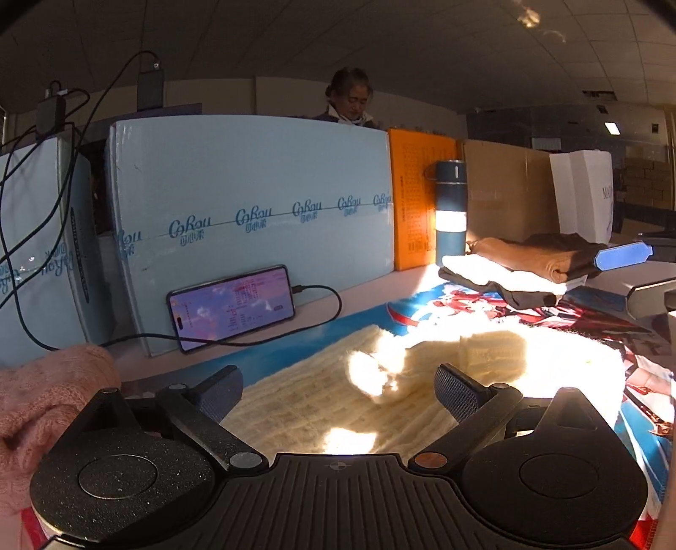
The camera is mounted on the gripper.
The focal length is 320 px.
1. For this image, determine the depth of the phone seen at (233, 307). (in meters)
0.356 meters
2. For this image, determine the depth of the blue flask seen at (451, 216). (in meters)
0.575 meters
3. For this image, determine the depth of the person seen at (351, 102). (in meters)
1.168 meters
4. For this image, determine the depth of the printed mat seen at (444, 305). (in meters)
0.416 meters
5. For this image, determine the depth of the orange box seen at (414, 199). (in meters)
0.588 meters
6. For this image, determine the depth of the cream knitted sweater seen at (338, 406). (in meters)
0.201 meters
